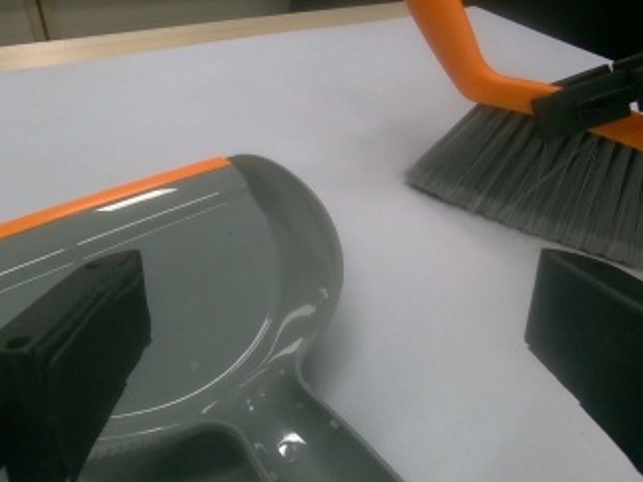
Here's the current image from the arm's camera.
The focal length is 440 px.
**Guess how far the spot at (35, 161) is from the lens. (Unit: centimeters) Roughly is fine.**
23 cm

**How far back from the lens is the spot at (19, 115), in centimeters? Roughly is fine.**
26 cm

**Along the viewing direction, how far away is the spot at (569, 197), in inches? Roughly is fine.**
10 in

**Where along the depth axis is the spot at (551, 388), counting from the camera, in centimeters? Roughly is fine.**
19 cm

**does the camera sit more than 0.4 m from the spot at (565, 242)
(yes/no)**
no

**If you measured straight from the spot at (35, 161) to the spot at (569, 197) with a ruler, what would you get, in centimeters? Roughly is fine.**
30 cm

